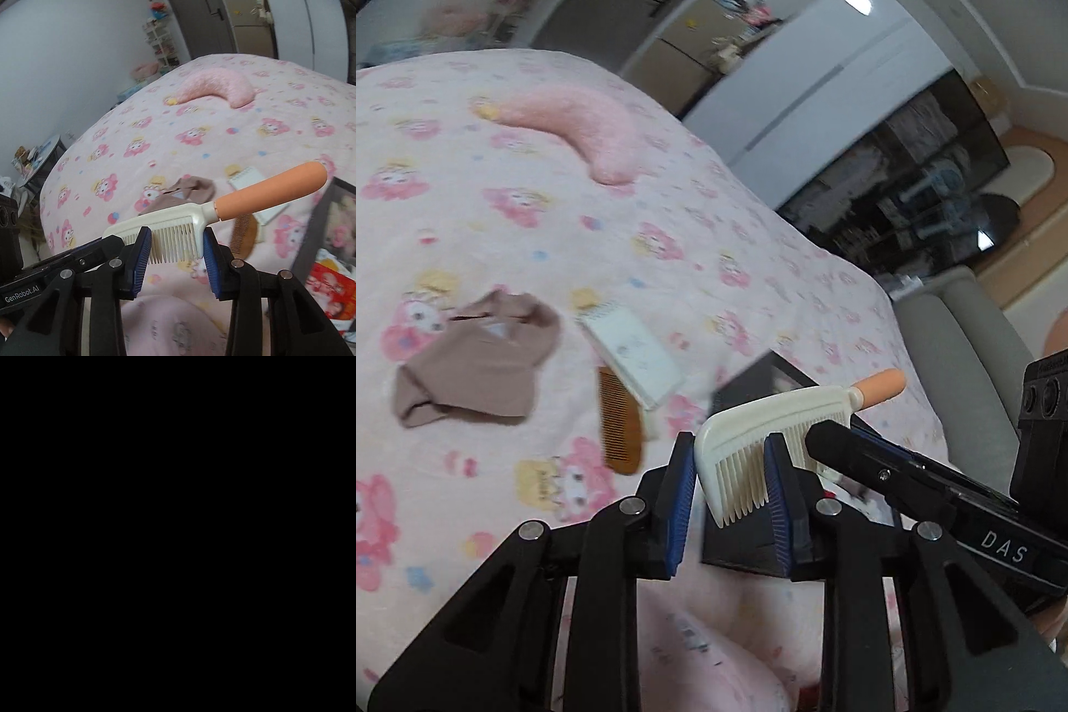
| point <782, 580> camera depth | 33.9 cm |
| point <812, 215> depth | 186.8 cm |
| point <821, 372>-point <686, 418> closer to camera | point <686, 418> |
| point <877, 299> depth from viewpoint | 115.0 cm |
